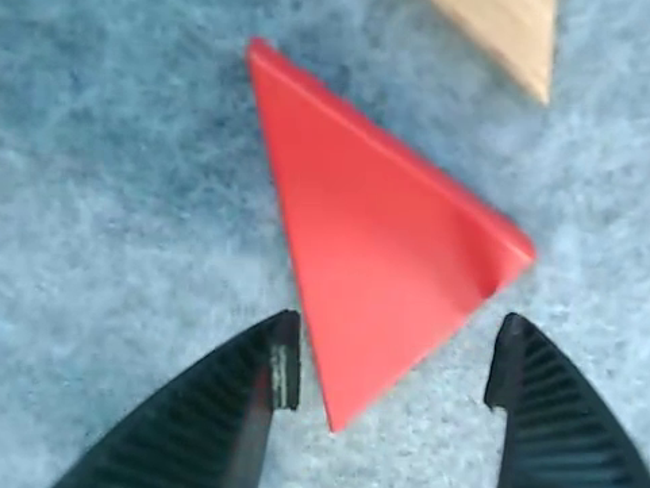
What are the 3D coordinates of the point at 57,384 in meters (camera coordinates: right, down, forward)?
(-0.069, 0.036, 0.162)

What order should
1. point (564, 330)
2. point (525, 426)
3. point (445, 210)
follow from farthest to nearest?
1. point (564, 330)
2. point (445, 210)
3. point (525, 426)

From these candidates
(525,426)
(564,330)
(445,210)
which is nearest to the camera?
(525,426)

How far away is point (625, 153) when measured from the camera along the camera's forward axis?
0.378ft

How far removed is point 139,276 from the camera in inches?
5.54

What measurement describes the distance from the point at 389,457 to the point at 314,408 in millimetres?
26

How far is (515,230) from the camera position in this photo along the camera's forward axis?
12.1cm

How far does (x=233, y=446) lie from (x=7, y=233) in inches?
3.15

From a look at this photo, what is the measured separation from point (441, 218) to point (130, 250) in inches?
2.72

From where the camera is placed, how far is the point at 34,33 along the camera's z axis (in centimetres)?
11.1

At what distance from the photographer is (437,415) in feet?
0.519

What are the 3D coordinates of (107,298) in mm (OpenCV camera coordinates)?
(-51, 13, 145)

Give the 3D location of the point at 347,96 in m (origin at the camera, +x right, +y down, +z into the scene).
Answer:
(0.004, -0.028, 0.113)

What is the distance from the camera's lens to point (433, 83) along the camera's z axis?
0.111 meters

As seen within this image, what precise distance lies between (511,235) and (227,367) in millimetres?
59

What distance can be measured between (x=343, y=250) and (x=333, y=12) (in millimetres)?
45

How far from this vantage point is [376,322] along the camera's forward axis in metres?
0.131

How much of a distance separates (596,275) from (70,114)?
0.113 meters

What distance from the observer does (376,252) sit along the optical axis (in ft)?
0.399

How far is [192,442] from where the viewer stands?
0.089 meters

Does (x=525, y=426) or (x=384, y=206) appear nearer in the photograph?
(x=525, y=426)

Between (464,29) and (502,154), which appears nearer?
(464,29)

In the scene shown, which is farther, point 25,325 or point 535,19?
point 25,325
